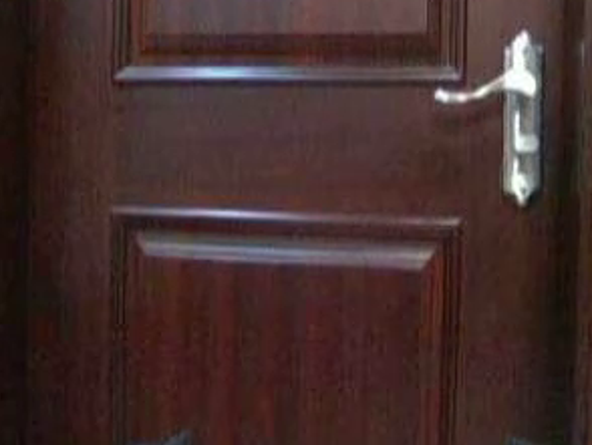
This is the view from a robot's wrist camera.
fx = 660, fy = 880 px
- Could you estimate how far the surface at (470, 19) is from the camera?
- 75.7 centimetres
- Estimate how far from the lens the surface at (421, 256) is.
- 77.1 centimetres
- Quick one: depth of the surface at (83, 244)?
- 84.7 centimetres
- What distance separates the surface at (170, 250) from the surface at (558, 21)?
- 50.8 centimetres
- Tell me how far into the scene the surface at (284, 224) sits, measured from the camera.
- 80.1 centimetres
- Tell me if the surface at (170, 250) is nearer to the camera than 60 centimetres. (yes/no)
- No
